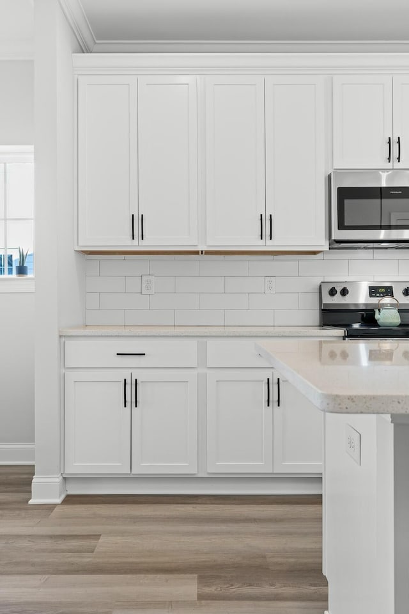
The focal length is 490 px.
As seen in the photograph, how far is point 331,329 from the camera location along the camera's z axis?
2871 mm

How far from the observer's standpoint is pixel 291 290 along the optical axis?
3.39 metres

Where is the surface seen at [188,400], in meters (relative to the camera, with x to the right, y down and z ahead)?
(-0.09, 0.53, 2.79)

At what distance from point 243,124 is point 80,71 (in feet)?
3.40

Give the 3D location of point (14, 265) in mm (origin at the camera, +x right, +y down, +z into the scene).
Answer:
(-1325, -287, 3445)

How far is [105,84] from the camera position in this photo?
300 cm

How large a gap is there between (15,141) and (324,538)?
10.2 feet

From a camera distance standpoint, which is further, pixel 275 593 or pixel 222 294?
pixel 222 294

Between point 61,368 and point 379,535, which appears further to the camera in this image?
point 61,368

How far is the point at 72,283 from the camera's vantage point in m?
3.02

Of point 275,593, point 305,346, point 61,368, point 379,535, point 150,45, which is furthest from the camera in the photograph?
point 150,45

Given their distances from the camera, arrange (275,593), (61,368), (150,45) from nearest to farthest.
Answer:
(275,593), (61,368), (150,45)

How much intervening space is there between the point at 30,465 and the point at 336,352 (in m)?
2.76

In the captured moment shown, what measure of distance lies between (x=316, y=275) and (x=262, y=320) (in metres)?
0.49

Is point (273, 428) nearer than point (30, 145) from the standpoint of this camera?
Yes

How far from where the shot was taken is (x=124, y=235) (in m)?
3.04

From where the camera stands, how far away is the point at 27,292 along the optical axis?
3.38 meters

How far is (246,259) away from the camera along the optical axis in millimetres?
3385

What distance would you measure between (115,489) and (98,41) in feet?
9.40

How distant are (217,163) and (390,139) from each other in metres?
1.07

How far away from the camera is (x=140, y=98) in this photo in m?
3.01

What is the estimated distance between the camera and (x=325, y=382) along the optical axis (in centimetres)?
78

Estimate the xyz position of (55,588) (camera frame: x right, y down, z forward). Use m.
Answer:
(-0.56, 1.05, 1.84)
